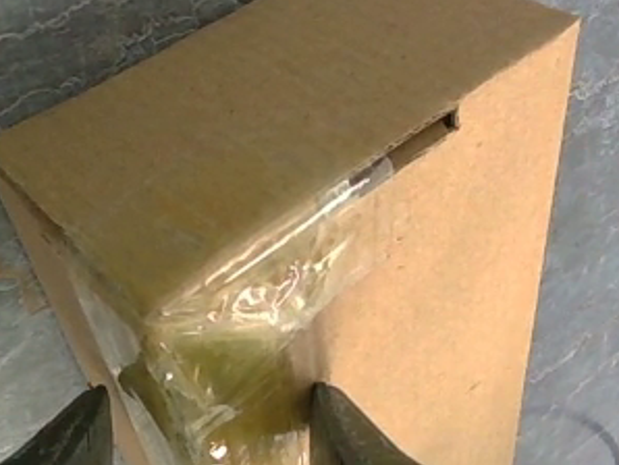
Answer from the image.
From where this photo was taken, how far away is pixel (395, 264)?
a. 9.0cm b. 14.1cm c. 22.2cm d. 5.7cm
b
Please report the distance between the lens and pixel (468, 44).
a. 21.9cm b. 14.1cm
b
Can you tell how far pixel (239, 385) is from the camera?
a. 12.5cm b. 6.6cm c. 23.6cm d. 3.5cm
a
